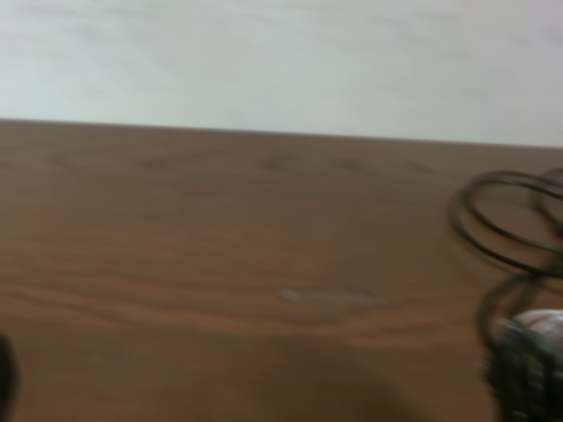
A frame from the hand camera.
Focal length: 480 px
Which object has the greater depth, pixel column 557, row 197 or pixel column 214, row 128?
Pixel column 214, row 128.
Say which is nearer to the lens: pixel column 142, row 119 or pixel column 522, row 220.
Pixel column 522, row 220.
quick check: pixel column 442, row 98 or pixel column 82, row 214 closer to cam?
Pixel column 82, row 214.
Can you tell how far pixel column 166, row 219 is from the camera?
431 mm.
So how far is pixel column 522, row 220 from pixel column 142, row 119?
445 mm.
